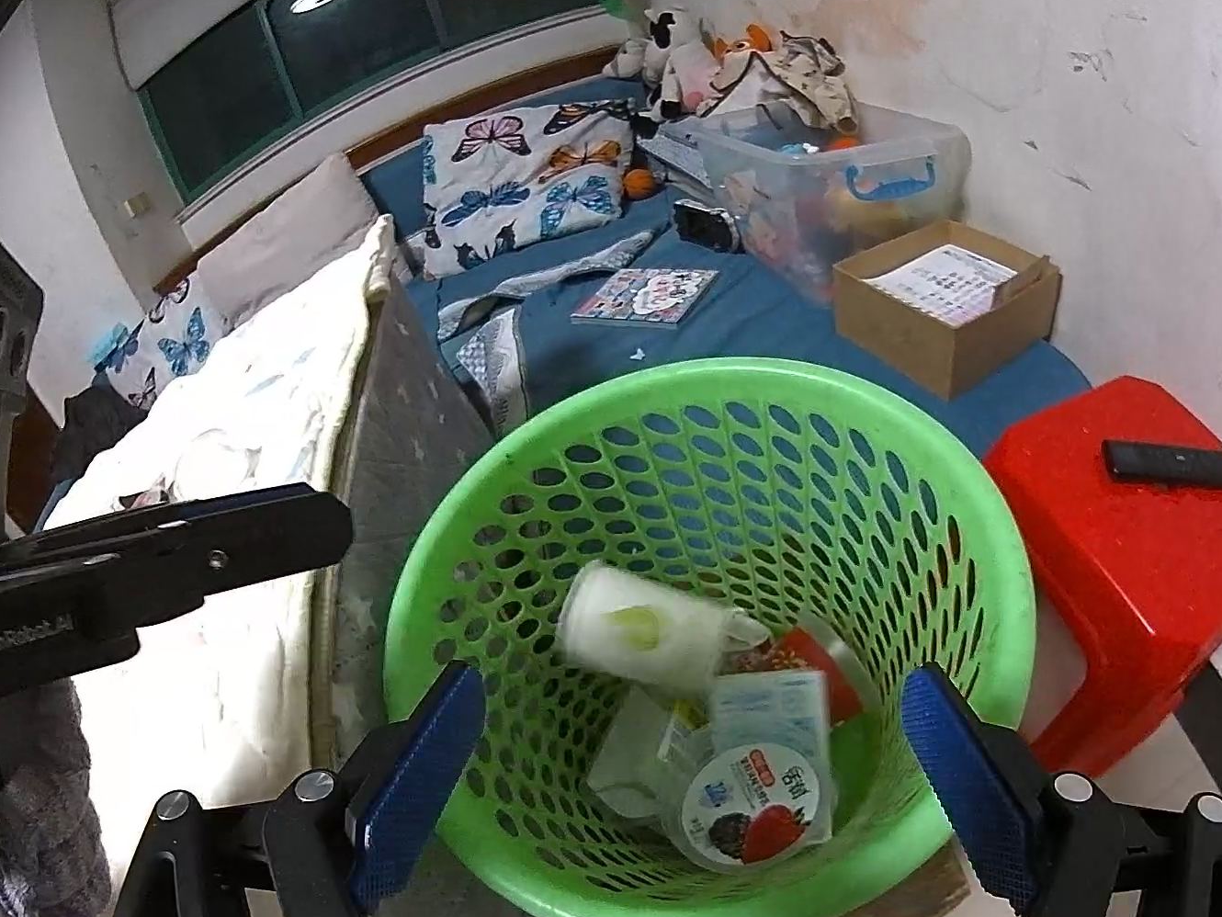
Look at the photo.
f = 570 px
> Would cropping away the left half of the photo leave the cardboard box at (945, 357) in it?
yes
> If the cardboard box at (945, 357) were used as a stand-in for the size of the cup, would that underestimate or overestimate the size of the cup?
overestimate
